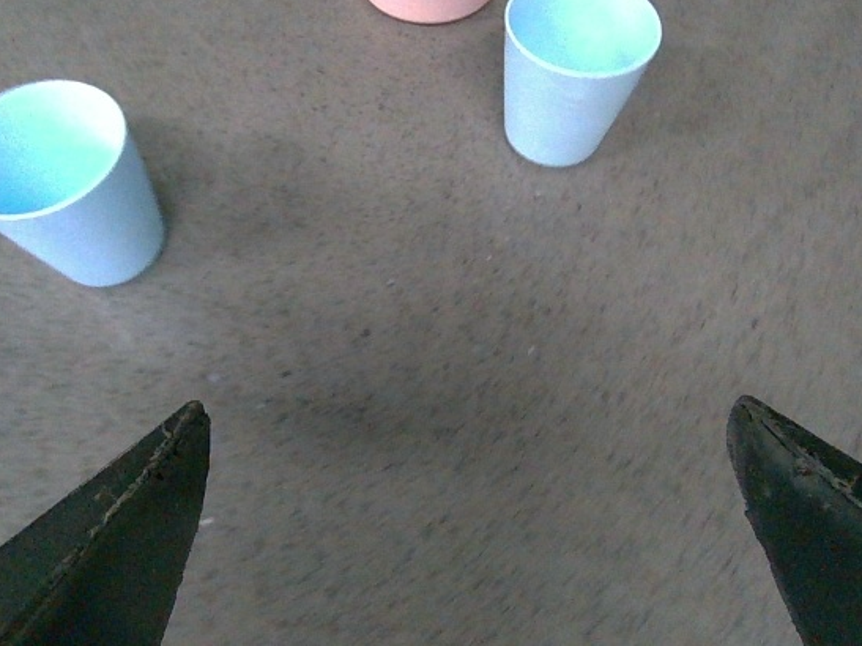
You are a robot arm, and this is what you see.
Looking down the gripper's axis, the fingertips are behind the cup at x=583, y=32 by 0.291 meters.
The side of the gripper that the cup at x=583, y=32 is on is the right.
